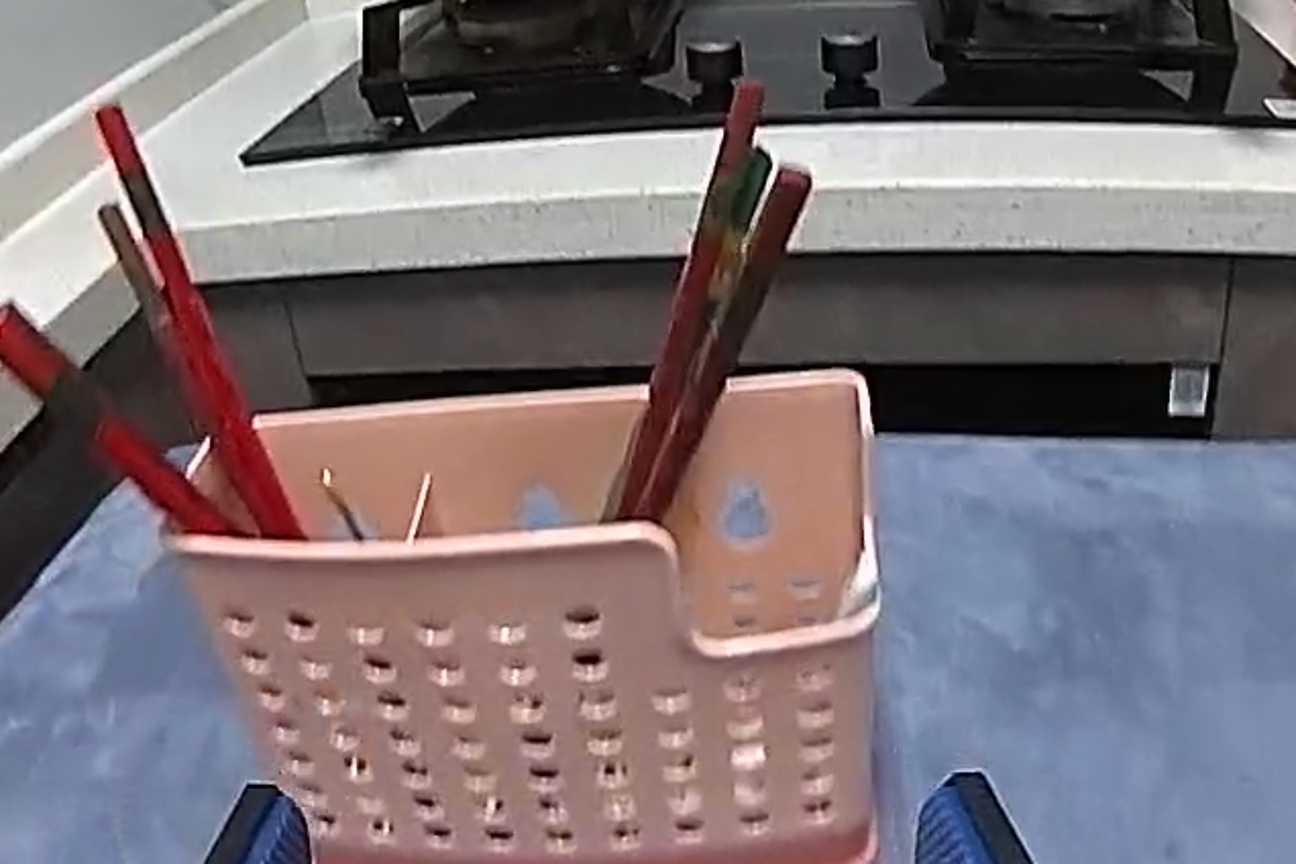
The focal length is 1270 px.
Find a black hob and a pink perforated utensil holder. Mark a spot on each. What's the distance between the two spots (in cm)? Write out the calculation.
Black hob: pixel (610, 51), depth ≈ 92.0 cm
Pink perforated utensil holder: pixel (508, 714), depth ≈ 33.3 cm
Offset across the image ≈ 39.8 cm
Depth offset = 92.0 - 33.3 = 58.7 cm
Total distance = sqrt(offset across the image^2 + depth offset^2) = sqrt(39.8^2 + 58.7^2) = 70.9 cm
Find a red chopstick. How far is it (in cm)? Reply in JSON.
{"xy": [11, 337], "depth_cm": 26.2}
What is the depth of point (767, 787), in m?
0.350
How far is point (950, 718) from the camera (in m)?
0.422
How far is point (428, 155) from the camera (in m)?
0.808
